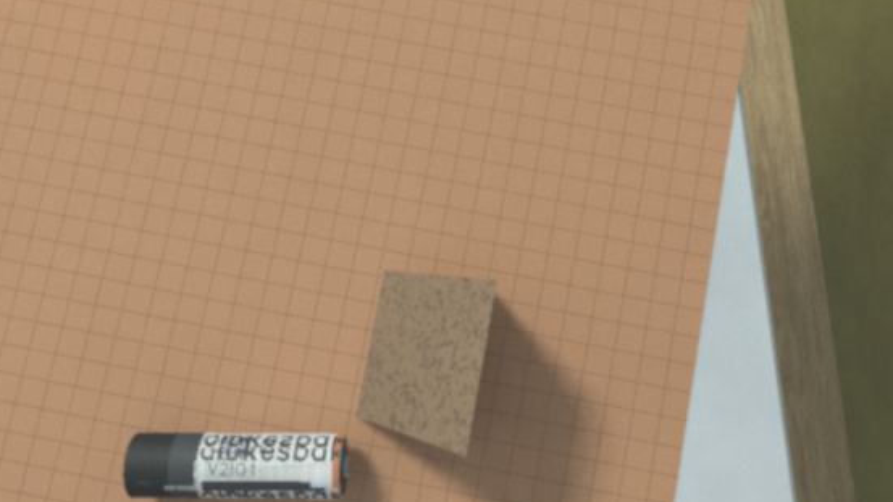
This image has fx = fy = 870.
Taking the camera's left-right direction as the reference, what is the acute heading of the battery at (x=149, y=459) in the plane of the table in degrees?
1°
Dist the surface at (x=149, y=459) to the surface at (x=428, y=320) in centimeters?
10 cm
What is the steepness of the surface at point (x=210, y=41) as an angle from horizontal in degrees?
0°
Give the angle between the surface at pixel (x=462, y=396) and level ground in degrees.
53°
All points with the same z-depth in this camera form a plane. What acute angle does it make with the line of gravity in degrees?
84°
